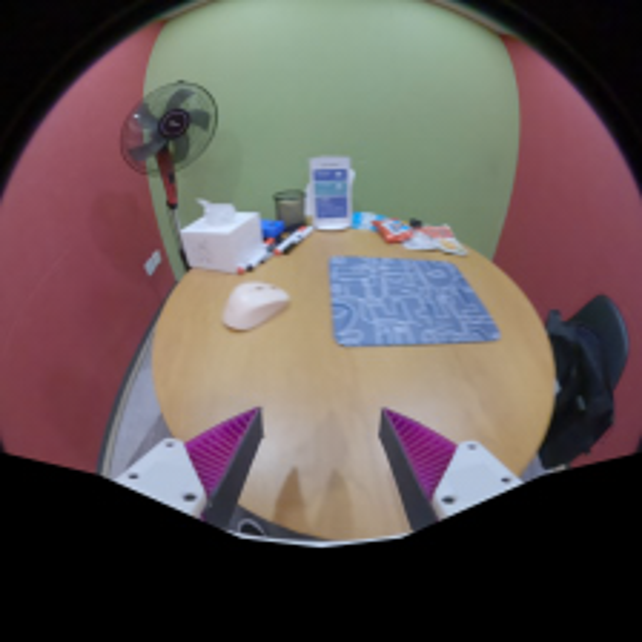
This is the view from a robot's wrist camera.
In camera coordinates, the spot at pixel (247, 336) has a depth of 36.5cm.
The image puts the spot at pixel (245, 113) at a depth of 91.6cm.
From the camera's viewpoint, the farther of the spot at pixel (319, 227) and the spot at pixel (124, 408) is the spot at pixel (124, 408).
The spot at pixel (345, 116) has a depth from the camera of 97.2cm.
